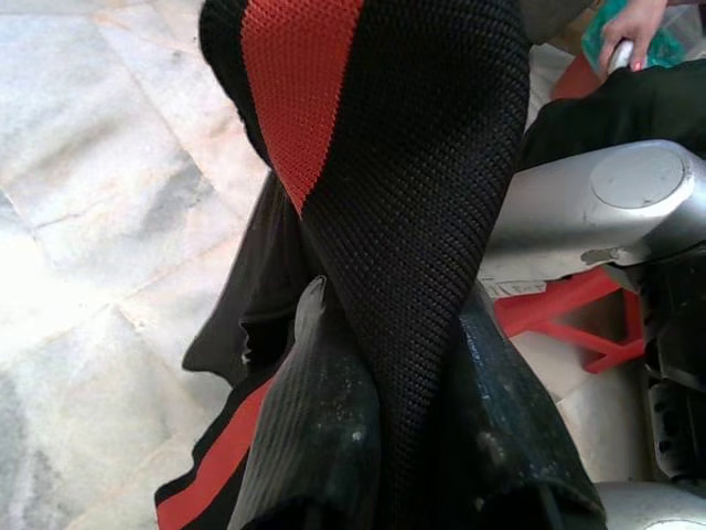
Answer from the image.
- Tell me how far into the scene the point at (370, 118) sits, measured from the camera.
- 61mm.
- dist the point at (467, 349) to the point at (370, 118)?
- 34mm.
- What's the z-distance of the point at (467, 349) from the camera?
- 62mm.
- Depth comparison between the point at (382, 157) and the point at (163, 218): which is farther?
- The point at (163, 218).
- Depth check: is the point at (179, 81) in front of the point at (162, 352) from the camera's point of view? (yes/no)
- No.
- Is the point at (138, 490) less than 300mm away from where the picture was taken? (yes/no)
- No.
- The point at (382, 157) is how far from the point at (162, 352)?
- 837mm.
